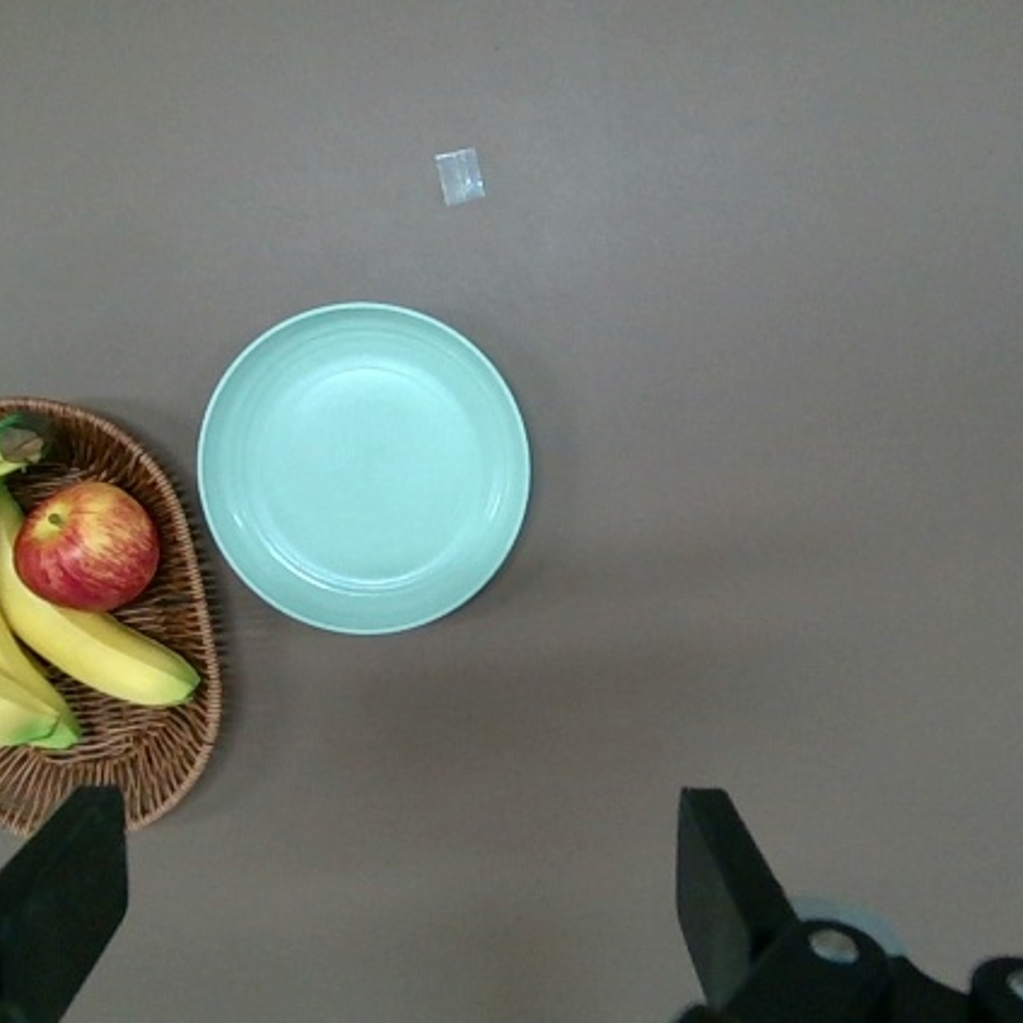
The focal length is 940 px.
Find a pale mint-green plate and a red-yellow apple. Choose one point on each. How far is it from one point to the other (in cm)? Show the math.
Pale mint-green plate: at (363, 442), depth ≈ 56.8 cm
Red-yellow apple: at (88, 546), depth ≈ 51.8 cm
Offset across the image ≈ 15.9 cm
Depth offset = 56.8 − 51.8 = 5.0 cm
Straight-line distance = √(offset across the image² + depth offset²) = √(15.9² + 5.0²) = 16.7 cm
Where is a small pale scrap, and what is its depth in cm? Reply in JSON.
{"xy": [459, 167], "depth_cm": 55.3}
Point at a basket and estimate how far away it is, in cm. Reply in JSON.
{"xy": [148, 751], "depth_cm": 59.1}
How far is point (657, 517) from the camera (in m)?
0.569
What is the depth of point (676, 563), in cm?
57.1
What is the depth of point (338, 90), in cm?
55.3
